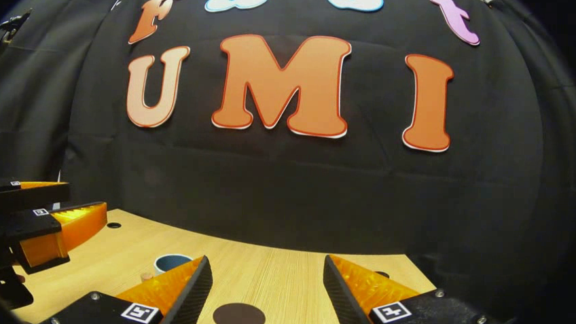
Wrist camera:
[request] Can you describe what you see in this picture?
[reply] A light wooden table stands in front of a black backdrop decorated with large letters, with a cup and some dark round shapes on the table and orange-and-black gripper fingers in view.
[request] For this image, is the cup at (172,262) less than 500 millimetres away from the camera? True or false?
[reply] true
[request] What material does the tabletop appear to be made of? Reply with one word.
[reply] Wood
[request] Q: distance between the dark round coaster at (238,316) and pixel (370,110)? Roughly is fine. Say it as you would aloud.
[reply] five hundred seventy-eight millimetres
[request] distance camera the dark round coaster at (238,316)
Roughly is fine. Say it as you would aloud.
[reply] two hundred eighty-seven millimetres
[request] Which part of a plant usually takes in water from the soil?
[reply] The roots
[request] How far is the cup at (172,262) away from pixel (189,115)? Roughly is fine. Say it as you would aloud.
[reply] four hundred forty-eight millimetres
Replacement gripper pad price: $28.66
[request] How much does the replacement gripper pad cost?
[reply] The replacement gripper pad costs $28.66.
